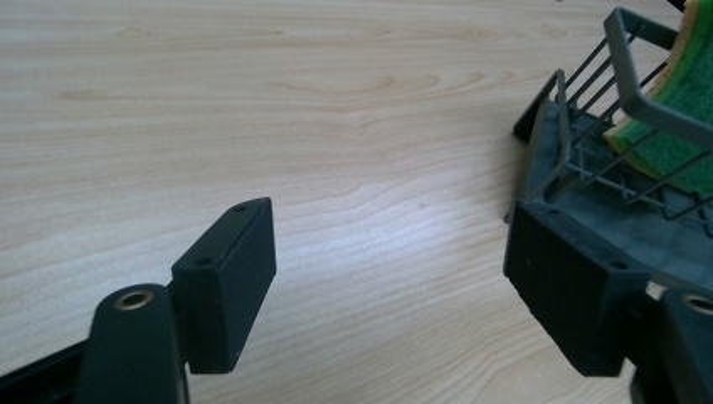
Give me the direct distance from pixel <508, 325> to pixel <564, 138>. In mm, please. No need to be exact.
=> 112 mm
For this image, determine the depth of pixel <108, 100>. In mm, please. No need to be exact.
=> 213 mm
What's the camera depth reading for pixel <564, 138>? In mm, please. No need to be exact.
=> 213 mm
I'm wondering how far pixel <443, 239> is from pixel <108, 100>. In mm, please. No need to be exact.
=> 215 mm
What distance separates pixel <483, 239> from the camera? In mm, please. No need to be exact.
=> 226 mm
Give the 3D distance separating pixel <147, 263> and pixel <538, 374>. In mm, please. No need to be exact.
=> 204 mm
